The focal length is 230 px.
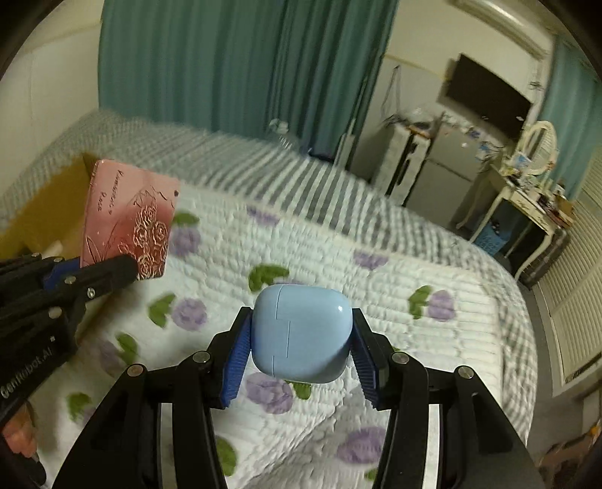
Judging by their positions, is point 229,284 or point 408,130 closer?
point 229,284

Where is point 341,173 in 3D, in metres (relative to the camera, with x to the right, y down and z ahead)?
(0.075, -0.145, 0.406)

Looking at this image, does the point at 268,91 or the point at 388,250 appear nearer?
the point at 388,250

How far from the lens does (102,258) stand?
0.298 ft

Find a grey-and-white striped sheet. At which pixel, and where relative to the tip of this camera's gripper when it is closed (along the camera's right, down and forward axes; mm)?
(320, 169), offset (34, -186, 270)

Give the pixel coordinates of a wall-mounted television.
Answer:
(485, 98)

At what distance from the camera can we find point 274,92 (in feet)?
5.718

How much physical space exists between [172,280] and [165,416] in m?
0.157

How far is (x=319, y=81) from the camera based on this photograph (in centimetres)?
159.2

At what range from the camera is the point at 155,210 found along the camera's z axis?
128 millimetres

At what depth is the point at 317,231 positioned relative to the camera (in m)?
0.280

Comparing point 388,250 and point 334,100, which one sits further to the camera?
point 334,100

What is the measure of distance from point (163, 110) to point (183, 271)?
1.239 meters

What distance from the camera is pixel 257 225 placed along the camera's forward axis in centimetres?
26.9

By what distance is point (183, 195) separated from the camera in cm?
29.1

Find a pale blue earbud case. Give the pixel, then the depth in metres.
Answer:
(301, 333), 0.094 metres

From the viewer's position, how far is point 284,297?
100 millimetres

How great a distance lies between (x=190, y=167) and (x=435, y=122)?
1.555 metres

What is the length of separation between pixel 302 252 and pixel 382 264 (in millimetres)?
99

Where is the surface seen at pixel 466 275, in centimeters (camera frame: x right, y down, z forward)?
(23.4, 3.2, 26.6)
